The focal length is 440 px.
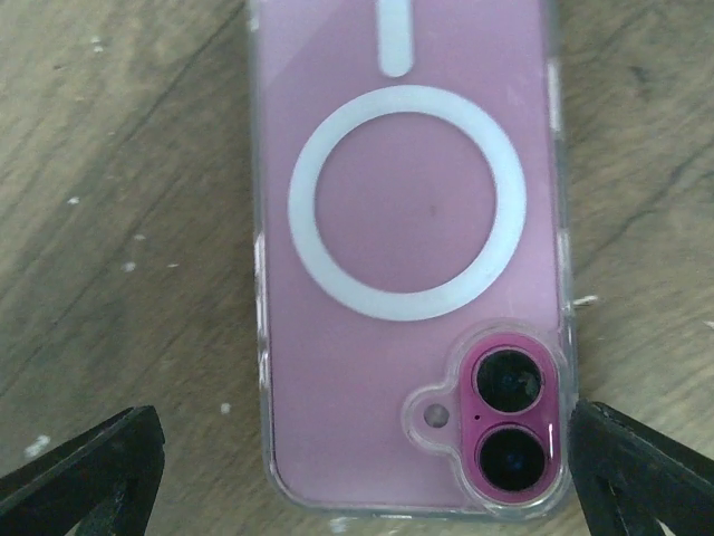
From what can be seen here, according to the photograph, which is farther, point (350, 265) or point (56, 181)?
point (56, 181)

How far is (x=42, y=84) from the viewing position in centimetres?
13.1

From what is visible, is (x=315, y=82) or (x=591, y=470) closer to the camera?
(x=591, y=470)

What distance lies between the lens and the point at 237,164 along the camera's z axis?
0.121 meters

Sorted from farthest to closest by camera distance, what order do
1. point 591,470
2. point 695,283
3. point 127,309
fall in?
point 127,309, point 695,283, point 591,470

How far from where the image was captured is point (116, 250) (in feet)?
0.414

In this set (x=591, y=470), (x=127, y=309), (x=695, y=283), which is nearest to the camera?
(x=591, y=470)

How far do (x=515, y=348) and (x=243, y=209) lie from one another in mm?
79

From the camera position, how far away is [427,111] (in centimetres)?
10.3

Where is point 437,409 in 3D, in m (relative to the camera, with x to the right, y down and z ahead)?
(0.018, 0.032, 0.101)

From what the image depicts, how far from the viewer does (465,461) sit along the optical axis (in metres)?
0.098

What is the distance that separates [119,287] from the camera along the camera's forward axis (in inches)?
4.95

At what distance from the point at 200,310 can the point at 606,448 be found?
10.1cm

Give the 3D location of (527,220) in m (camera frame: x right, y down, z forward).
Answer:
(0.038, -0.012, 0.099)

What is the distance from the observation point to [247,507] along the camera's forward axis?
0.389ft

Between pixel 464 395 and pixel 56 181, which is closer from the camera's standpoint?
pixel 464 395

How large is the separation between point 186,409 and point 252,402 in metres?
0.020

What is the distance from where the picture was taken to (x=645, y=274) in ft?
0.342

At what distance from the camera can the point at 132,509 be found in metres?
0.082

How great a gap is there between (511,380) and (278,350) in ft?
0.180

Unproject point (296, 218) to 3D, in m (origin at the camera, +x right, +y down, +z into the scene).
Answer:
(-0.016, -0.013, 0.107)

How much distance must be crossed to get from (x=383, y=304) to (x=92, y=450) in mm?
63

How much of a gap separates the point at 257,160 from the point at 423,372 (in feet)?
0.234
